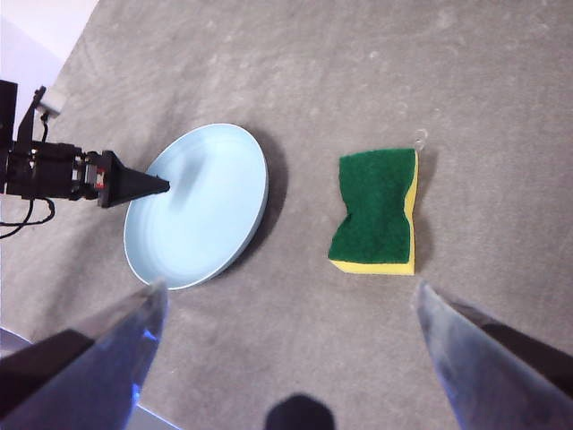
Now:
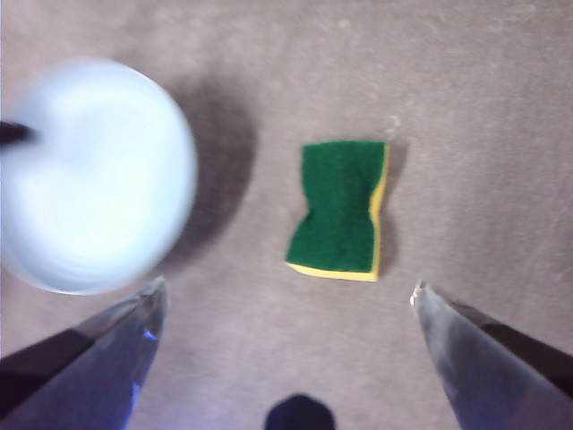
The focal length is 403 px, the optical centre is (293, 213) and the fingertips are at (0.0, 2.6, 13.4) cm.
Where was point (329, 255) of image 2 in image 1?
[368, 249]
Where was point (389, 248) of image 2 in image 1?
[424, 245]
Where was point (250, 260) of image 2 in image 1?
[296, 264]
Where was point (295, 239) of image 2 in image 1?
[335, 238]
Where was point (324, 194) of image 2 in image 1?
[360, 197]
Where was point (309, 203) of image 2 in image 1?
[347, 207]
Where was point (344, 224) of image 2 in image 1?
[380, 222]
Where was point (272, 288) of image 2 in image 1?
[317, 287]
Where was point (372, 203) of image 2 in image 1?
[405, 204]
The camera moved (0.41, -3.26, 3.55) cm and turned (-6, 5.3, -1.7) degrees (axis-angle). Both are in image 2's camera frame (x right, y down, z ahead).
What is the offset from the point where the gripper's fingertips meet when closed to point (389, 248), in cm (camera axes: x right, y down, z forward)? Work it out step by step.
Match in image 1: (424, 245)
Lens distortion: small
With the camera's turn undone = (424, 245) rotated by (6, -5.3, 1.7) degrees = (383, 206)
Disparity in y = 206 - 248 = -42 px
Pixels from centre = 206 - 213 = -7 px
Depth = (focal length * move down - pixels from centre * move ahead) / disparity = (403 * (-3.26) - (-7) * 3.55) / (-42) = (-1313.78 - (-24.85)) / (-42) = -1288.93 / (-42) = 30.7 cm
Right of the camera = (x - centre x) * depth / focal length = (389 - 293) * 30.7 / 403 = 7.3 cm
Down from the camera = (y - centre y) * depth / focal length = (248 - 213) * 30.7 / 403 = 2.7 cm
From the fingertips = (right, down, depth) - fingertips = (7.3, 2.7, 30.7) - (0.0, 2.6, 13.4) = (7.3, 0.1, 17.3) cm
Between the fingers? no
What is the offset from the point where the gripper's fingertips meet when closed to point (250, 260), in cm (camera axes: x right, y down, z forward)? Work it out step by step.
Match in image 1: (296, 264)
Lens distortion: small
With the camera's turn undone = (296, 264) rotated by (6, -5.3, 1.7) degrees = (258, 221)
Disparity in y = 221 - 260 = -39 px
Pixels from centre = 221 - 213 = 8 px
Depth = (focal length * move down - pixels from centre * move ahead) / disparity = (403 * (-3.26) - 8 * 3.55) / (-39) = (-1313.78 - 28.4) / (-39) = -1342.18 / (-39) = 34.4 cm
Right of the camera = (x - centre x) * depth / focal length = (250 - 293) * 34.4 / 403 = -3.7 cm
Down from the camera = (y - centre y) * depth / focal length = (260 - 213) * 34.4 / 403 = 4.0 cm
From the fingertips = (right, down, depth) - fingertips = (-3.7, 4.0, 34.4) - (0.0, 2.6, 13.4) = (-3.7, 1.4, 21.0) cm
Between the fingers? no
